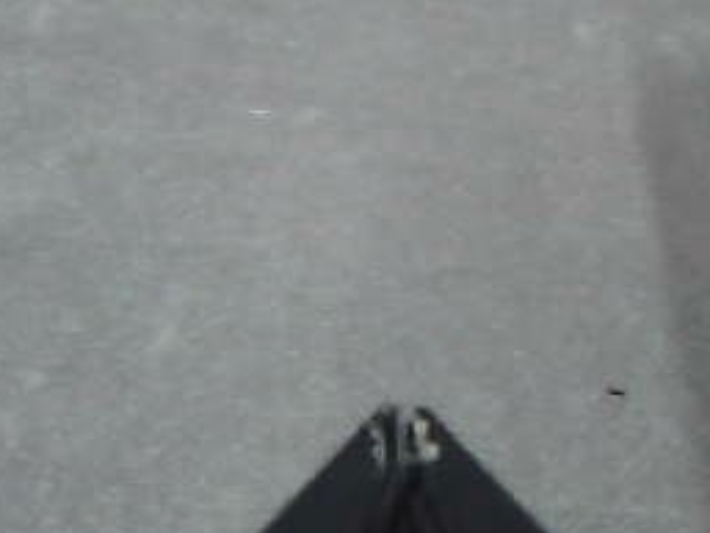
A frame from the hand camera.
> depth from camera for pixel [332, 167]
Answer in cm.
approx. 37.7 cm
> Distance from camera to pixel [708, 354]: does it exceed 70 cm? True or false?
false
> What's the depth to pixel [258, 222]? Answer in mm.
approx. 355 mm
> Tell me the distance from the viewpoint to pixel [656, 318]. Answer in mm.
approx. 321 mm
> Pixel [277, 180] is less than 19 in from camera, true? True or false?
true
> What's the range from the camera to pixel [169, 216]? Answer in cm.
approx. 35.8 cm
